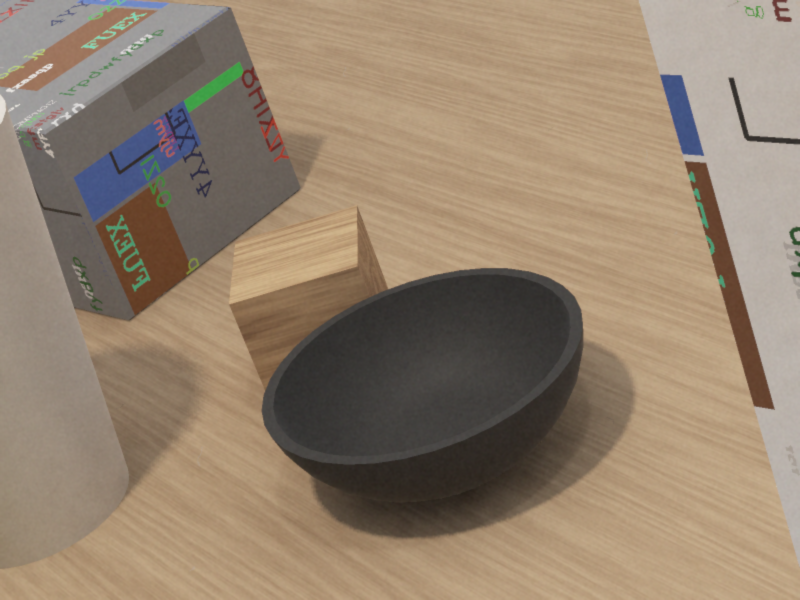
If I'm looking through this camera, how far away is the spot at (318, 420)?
518mm
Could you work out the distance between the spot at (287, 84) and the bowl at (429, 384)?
244mm
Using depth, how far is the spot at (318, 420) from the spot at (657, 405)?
84mm
